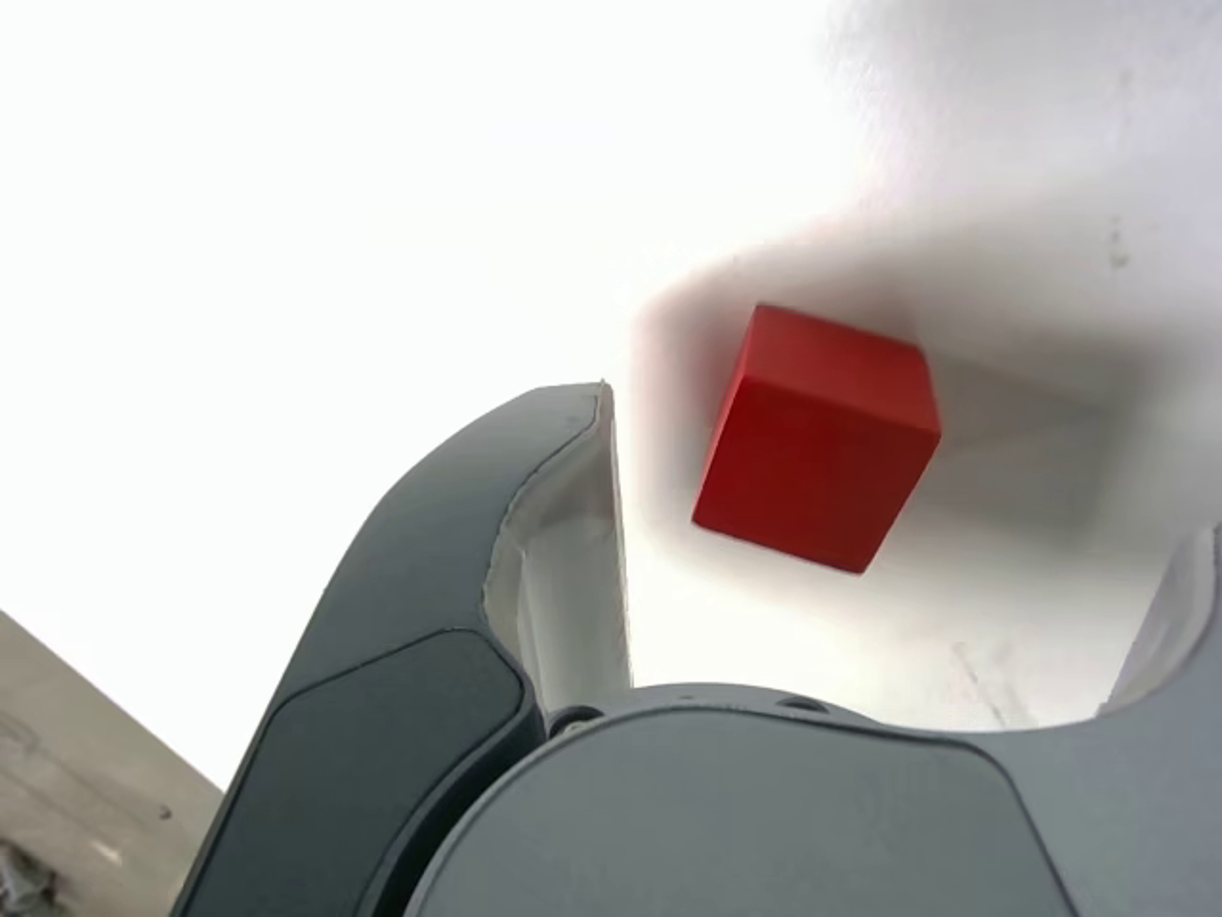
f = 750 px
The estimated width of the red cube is 0.042 metres.
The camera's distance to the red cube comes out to 0.149 metres.
